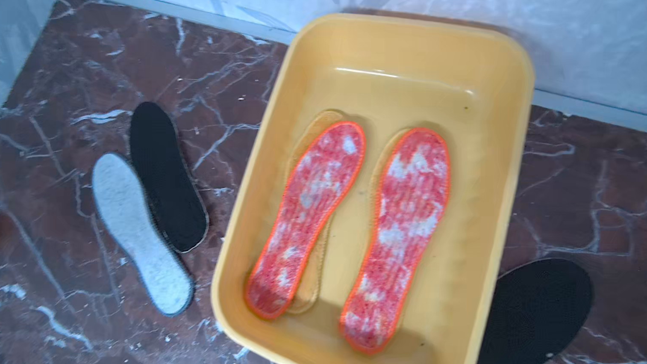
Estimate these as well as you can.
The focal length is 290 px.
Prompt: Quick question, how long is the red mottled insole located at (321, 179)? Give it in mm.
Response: I'd put the red mottled insole located at (321, 179) at 240 millimeters.

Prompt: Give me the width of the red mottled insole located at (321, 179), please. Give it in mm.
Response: Somewhere near 56 millimeters.

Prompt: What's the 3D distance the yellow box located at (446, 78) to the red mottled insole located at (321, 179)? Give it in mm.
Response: Around 185 millimeters, point to point.

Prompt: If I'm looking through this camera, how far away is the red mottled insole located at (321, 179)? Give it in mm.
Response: Close to 346 millimeters.

